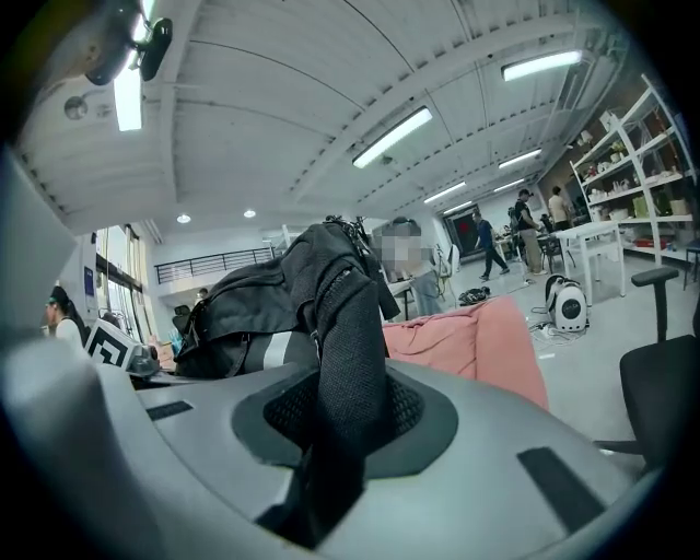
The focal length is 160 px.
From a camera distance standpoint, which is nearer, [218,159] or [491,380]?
[491,380]

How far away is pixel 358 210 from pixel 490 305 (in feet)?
14.677

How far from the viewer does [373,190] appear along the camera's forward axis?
374.2cm

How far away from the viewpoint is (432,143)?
7.680ft

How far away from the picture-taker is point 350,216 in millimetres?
4132

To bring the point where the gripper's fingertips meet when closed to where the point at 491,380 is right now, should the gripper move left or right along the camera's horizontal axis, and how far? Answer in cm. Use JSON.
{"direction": "right", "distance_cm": 35.6}

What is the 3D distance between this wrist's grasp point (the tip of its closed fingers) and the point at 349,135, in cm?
251.9

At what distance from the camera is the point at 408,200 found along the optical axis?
4.813m

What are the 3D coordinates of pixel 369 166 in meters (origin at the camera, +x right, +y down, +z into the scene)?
(0.348, -2.108, 2.756)

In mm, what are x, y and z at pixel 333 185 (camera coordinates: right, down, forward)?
(-354, -1883, 3065)

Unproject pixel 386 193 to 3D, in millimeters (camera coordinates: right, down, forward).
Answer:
(938, -2235, 3977)

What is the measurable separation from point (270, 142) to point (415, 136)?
2.204m

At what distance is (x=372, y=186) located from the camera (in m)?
3.514

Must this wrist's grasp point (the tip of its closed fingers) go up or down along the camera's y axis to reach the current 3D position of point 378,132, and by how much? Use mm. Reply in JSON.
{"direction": "up", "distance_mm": 2171}

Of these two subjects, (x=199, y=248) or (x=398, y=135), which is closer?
(x=398, y=135)

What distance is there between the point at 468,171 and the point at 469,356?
5338 mm

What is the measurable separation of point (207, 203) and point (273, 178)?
114.7 centimetres

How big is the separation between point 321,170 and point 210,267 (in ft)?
23.479

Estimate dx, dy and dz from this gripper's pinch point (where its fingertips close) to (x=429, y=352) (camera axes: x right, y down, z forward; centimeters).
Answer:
(24.2, 16.8, 33.6)

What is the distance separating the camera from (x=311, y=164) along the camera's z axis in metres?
2.266

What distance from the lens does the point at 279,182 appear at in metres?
2.424

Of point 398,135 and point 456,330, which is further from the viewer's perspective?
point 398,135

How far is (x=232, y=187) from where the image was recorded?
6.770 ft

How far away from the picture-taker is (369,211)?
4.913 metres

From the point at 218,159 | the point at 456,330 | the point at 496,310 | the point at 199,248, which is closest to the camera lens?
the point at 496,310

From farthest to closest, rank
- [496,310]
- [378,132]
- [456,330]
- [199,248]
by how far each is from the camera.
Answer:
[199,248]
[378,132]
[456,330]
[496,310]

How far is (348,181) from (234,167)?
209.2cm
